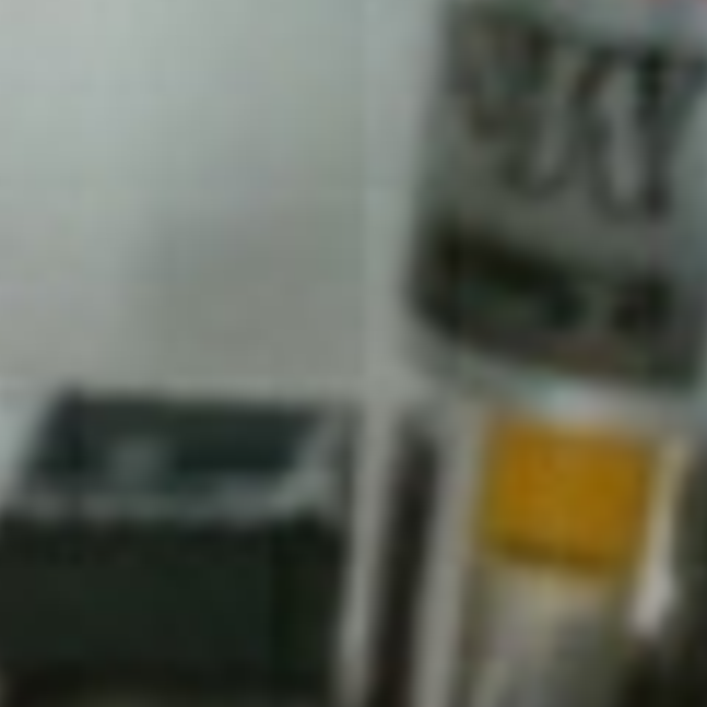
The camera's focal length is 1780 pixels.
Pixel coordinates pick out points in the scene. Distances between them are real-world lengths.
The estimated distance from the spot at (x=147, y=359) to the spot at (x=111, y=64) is 0.6 in.
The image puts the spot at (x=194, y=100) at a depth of 3.1 in.
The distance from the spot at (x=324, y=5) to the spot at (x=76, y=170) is 0.5 in.
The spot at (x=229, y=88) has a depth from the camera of 3.1 in.
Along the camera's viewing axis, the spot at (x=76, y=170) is 3.2 in out.
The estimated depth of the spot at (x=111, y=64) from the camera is 3.1 in.
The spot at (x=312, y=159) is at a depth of 3.2 in.
